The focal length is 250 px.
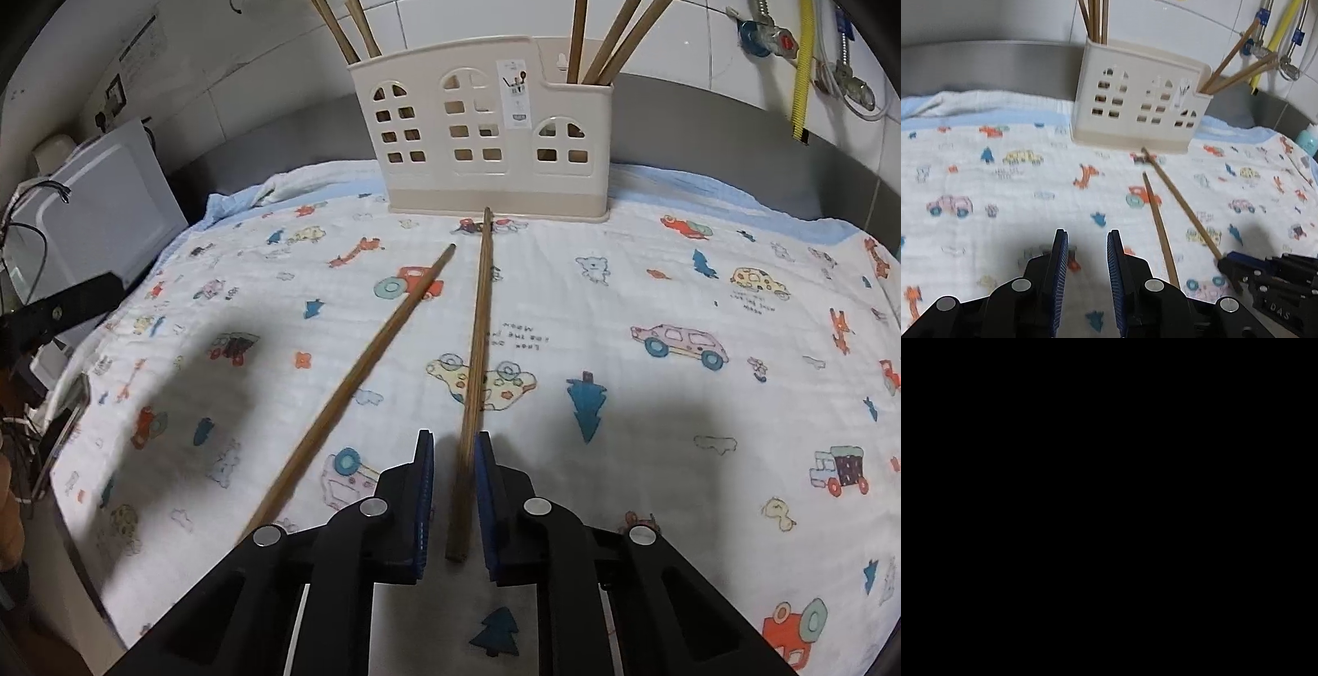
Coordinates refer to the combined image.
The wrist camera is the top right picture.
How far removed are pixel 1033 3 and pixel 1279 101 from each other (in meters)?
0.667

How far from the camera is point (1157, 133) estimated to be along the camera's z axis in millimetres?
361

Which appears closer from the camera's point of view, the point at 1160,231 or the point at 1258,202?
the point at 1160,231

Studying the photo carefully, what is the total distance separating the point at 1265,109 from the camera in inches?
23.05

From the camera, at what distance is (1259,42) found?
423mm

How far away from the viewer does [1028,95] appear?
382mm

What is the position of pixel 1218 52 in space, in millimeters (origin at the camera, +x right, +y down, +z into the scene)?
(244, -254, 465)

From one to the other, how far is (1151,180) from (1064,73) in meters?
0.221

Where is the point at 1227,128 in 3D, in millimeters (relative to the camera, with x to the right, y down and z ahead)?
(285, -97, 551)

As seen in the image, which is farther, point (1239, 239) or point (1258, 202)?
point (1258, 202)

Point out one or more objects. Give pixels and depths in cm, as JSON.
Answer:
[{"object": "cream house-shaped utensil holder", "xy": [1141, 102], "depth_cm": 32.1}]

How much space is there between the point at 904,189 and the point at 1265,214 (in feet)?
1.623

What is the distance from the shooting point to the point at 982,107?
343 millimetres

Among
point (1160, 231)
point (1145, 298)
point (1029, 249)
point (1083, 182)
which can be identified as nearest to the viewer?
point (1145, 298)

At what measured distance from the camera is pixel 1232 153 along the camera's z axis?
1.501ft

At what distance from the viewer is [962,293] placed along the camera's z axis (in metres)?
0.156

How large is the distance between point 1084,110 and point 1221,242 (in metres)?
0.240

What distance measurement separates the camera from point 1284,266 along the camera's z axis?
19.6 centimetres
